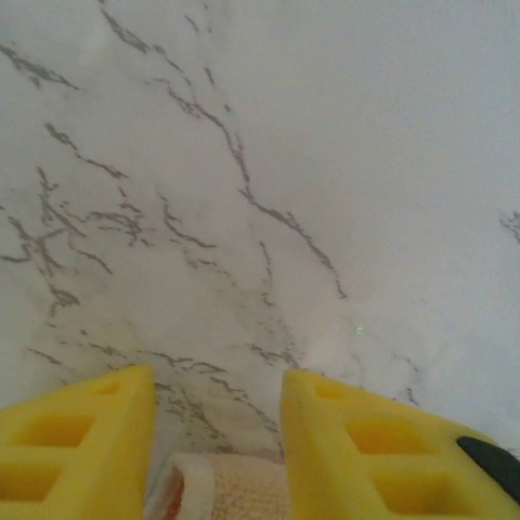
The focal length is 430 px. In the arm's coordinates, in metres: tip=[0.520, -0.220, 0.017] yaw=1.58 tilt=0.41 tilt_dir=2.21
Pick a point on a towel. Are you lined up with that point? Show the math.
Towel: at (209, 486)
Spot straight below the gripper: (215, 384)
Error right in the image ≈ -0.006 m
Error up in the image ≈ -0.016 m
Image right, in the arm's axes = (cos(yaw), sin(yaw)) = (cos(1.58), sin(1.58)) = (-0.009, 1.000)
Image up, in the arm's axes = (-sin(yaw), cos(yaw)) = (-1.000, -0.009)
Move = error right × image right + error up × image up = -0.006 × (-0.009, 1.000) + (-0.016) × (-1.000, -0.009) = (0.016, -0.006) m
New position = tip + move = (0.520, -0.220) + (0.016, -0.006) = (0.536, -0.226) m
Length of the move = √(0.016² + (-0.006)²) = 0.017 m
Lined up (within 0.02 m)? 0.017 < 0.02, so yes
